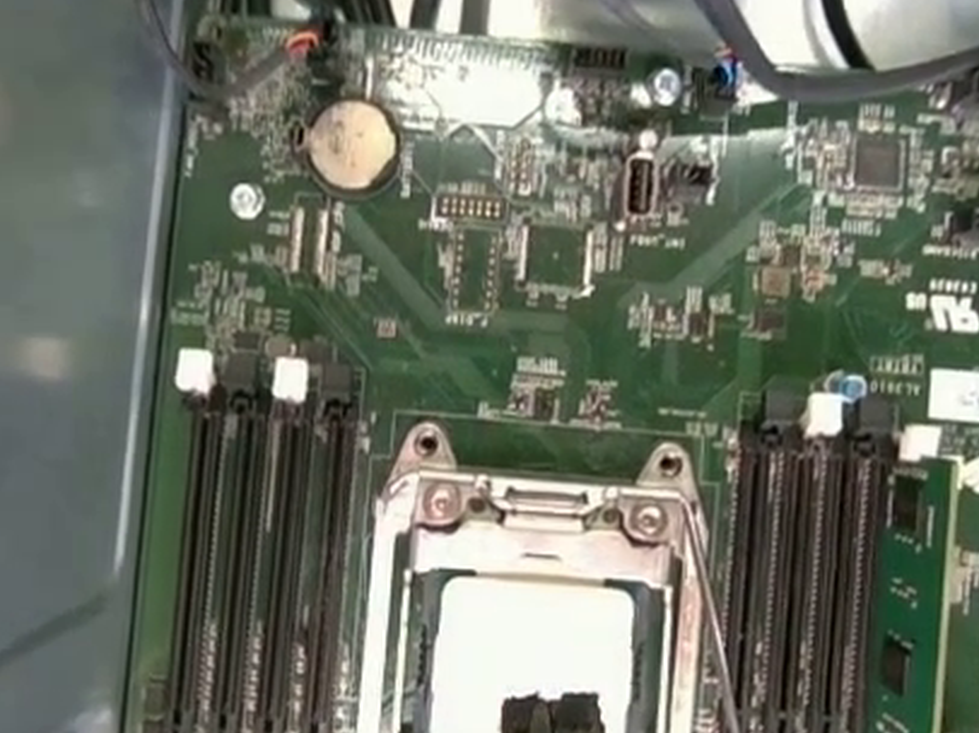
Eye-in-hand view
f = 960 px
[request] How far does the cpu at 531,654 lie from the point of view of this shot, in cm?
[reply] The cpu at 531,654 sits about 20.9 centimeters away.
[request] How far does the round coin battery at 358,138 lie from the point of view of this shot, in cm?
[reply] The round coin battery at 358,138 sits about 21.7 centimeters away.
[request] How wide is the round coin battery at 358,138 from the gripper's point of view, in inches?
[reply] Roughly 0.8 inches.
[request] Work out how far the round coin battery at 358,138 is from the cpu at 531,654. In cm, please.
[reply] Roughly 12.1 centimeters.
